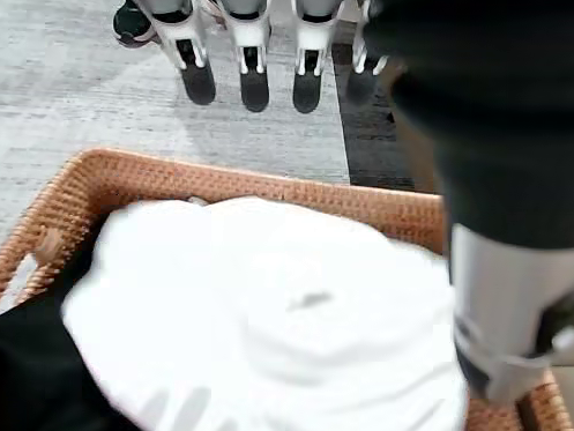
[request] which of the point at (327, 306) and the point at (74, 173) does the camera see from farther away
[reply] the point at (74, 173)
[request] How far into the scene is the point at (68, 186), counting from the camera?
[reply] 12.2 inches
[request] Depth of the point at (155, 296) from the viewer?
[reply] 10.0 inches
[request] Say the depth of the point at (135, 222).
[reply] 11.8 inches
